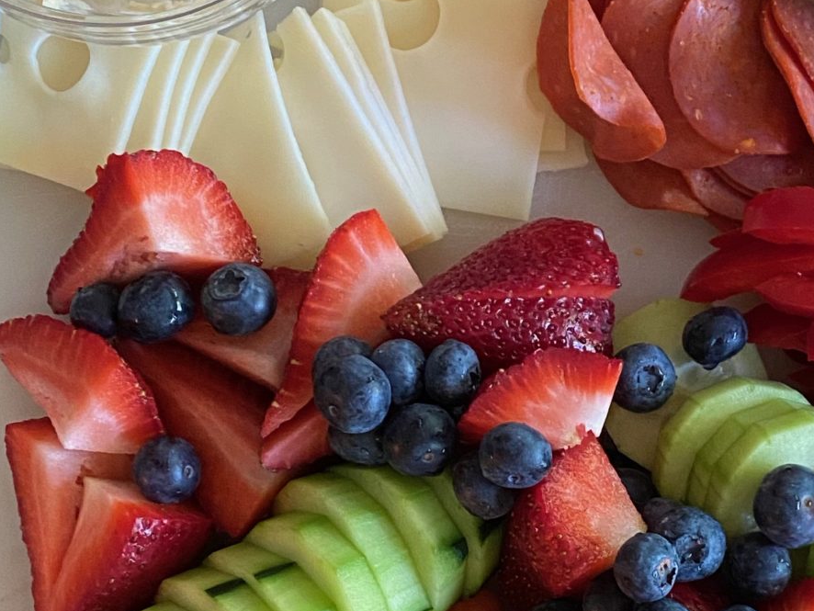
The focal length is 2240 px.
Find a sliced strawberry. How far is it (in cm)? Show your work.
Location: (343, 301)
Opposite edges: (265, 433), (387, 223)
Size in the image = sqrt((387 - 265)**2 + (433 - 223)**2) = 243 px
Actual size ~ 4.3 cm
Depth = focal length * actual size / size in the image = 2240 * 4.3 / 243 = 39.6 cm
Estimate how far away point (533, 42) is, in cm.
42.5
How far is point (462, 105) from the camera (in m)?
0.424
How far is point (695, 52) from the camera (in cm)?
41.3
